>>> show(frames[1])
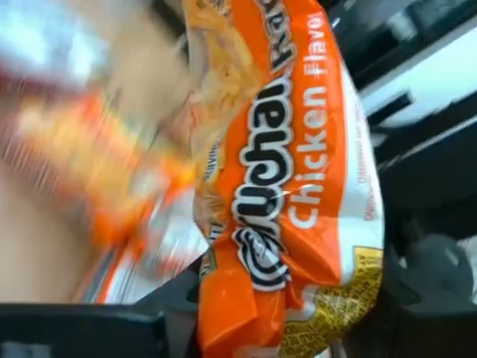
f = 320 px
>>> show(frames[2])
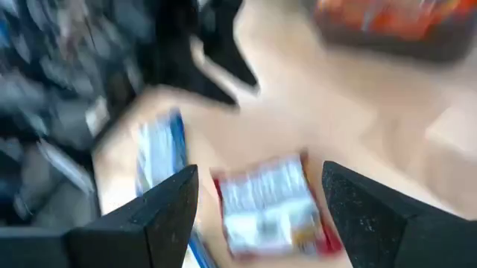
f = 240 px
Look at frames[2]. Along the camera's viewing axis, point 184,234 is 8.4 centimeters out.
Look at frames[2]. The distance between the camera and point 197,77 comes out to 20.6 centimeters.
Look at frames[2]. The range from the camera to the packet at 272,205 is 27.8 centimeters.
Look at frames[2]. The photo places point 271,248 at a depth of 26.4 centimeters.
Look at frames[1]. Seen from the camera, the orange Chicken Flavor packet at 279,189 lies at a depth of 6.7 centimeters.
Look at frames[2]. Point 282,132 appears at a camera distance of 35.6 centimeters.
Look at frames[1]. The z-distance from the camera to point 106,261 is 23.5 centimeters.
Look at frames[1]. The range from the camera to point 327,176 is 6.6 centimeters.
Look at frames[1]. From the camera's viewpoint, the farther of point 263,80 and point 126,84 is point 126,84.
